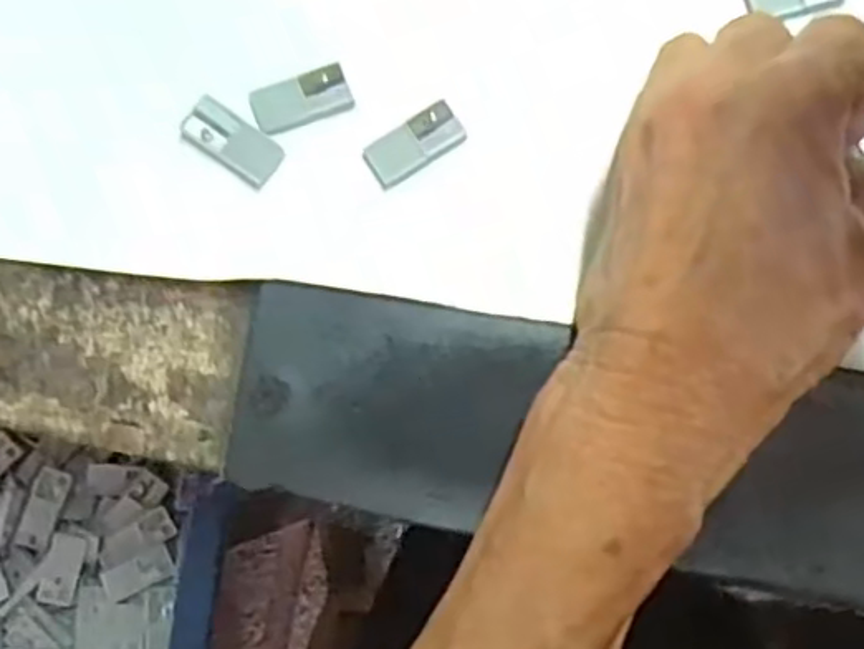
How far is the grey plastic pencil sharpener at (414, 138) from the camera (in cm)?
25.8
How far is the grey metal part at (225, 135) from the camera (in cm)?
25.7
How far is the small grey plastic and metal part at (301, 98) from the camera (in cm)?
26.0
